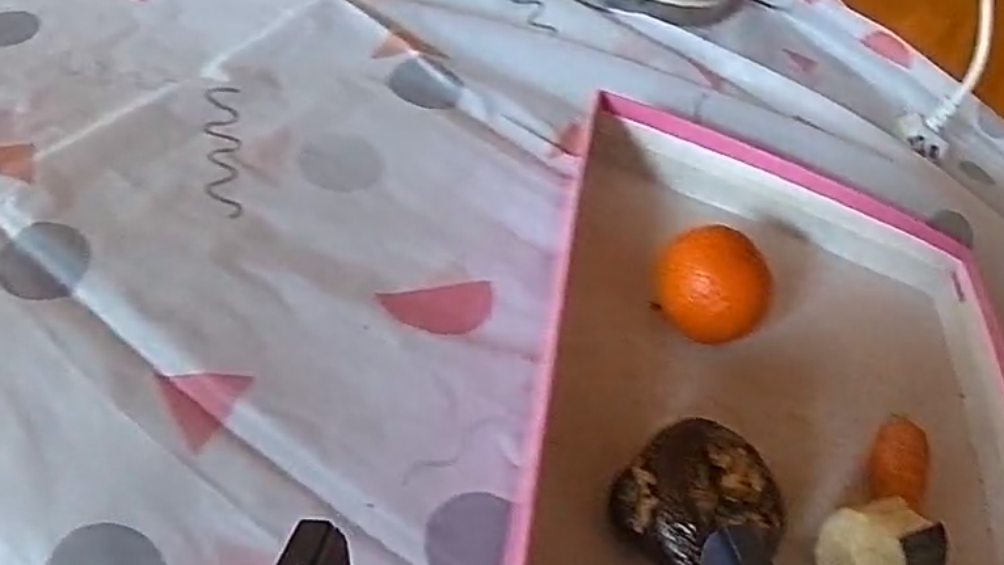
[request] Please say whether the smaller orange seen at (x=713, y=279) is too wide for gripper fingers that open to 0.08 metres.
[reply] No
[request] Would the smaller orange seen at (x=713, y=279) need to be nudged right or left to be horizontally centred in the image?
[reply] Left
